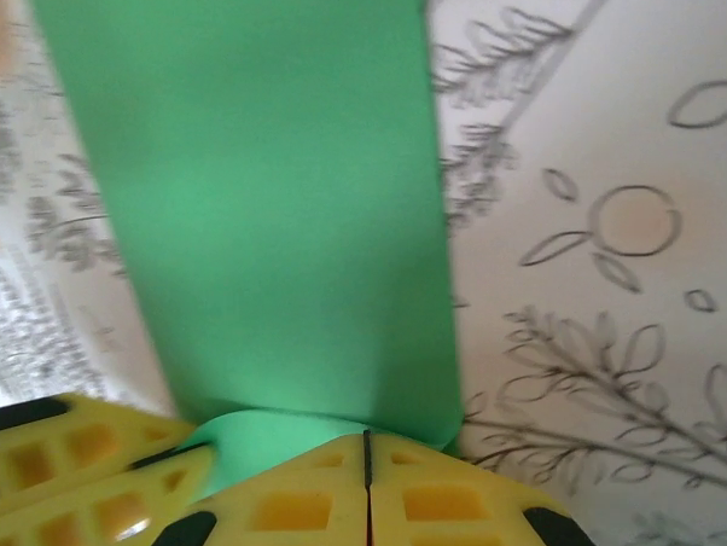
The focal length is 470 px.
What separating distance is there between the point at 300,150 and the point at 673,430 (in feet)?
0.23

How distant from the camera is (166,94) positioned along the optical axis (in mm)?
96

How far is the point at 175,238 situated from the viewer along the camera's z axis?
0.366 ft

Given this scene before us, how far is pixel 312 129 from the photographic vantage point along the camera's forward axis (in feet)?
0.26

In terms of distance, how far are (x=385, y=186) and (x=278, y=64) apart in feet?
0.09

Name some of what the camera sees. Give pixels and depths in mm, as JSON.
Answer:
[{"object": "paper", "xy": [262, 204], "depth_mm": 91}]

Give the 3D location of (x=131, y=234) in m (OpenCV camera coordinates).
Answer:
(-0.061, -0.010, 0.123)

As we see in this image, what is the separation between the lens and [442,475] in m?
0.07

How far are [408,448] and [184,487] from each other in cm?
6.8

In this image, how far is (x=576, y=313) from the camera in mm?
63

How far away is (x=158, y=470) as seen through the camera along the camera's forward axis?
0.383 ft

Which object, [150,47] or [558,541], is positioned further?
[150,47]

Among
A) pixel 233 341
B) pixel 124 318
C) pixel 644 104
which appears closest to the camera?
pixel 644 104

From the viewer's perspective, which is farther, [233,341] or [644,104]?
[233,341]

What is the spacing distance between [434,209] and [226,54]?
47 mm

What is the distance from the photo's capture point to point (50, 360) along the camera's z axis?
0.20m

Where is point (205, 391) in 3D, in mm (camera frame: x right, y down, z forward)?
(-43, 33, 128)

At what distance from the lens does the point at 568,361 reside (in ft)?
0.22
